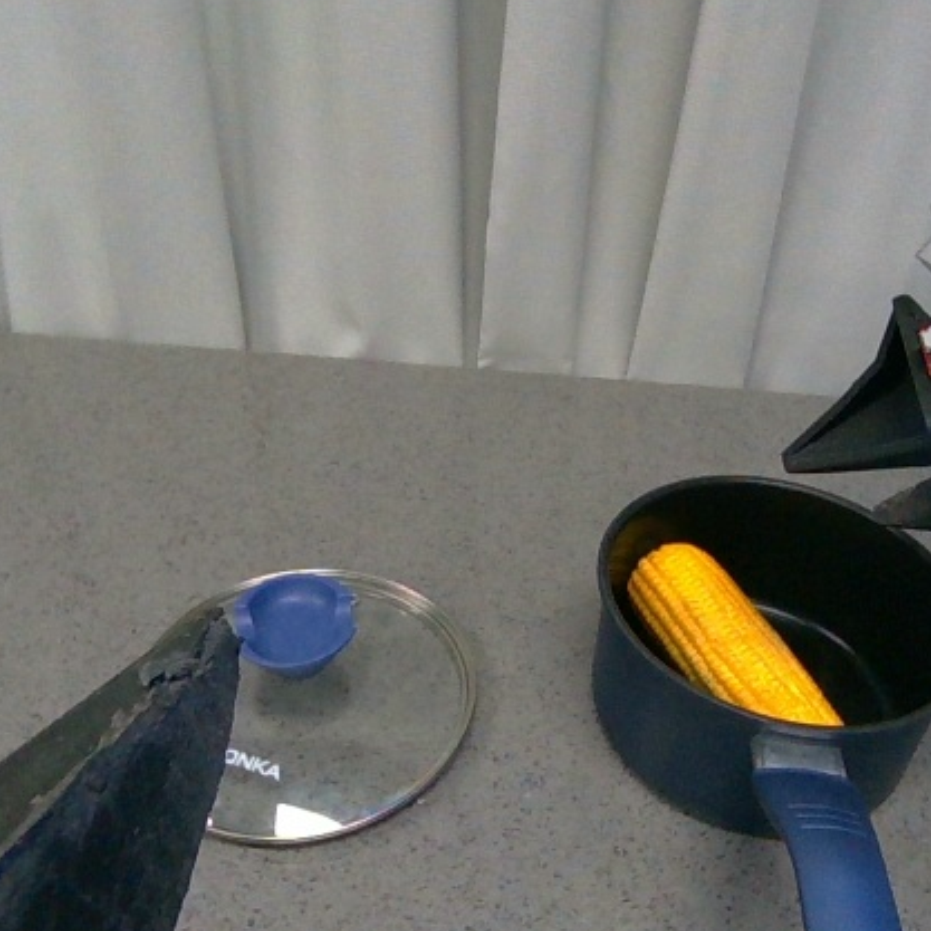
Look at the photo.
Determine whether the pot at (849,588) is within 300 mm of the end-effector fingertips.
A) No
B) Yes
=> A)
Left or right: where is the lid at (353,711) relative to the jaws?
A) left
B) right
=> A)
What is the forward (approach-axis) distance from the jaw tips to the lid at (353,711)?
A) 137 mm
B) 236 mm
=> B)
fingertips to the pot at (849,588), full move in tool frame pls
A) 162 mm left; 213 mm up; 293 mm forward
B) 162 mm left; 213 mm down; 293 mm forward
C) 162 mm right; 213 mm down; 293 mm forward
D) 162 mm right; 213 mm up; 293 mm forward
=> C)
